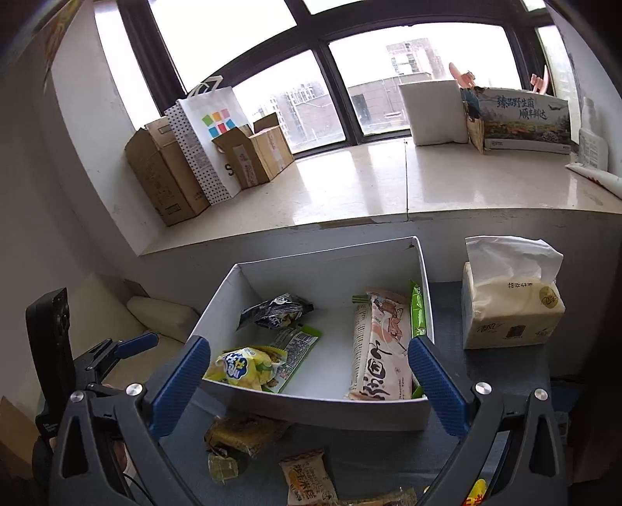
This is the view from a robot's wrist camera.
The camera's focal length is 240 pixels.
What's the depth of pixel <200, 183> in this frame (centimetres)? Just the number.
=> 74.1
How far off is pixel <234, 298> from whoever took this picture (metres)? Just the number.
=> 0.379
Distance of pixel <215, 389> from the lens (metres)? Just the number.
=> 0.235
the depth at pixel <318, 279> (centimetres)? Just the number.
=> 36.2
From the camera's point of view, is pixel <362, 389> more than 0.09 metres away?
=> yes
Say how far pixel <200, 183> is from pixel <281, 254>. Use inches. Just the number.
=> 20.0
